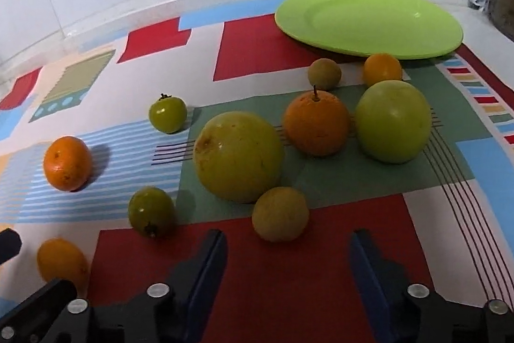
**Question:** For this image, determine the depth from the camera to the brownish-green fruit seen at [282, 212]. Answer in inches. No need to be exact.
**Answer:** 5in

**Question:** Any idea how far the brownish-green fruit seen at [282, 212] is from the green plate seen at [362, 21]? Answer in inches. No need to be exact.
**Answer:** 11in

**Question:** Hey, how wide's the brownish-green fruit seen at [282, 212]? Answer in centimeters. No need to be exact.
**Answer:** 3cm

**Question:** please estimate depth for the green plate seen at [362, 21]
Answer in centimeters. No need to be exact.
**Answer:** 31cm

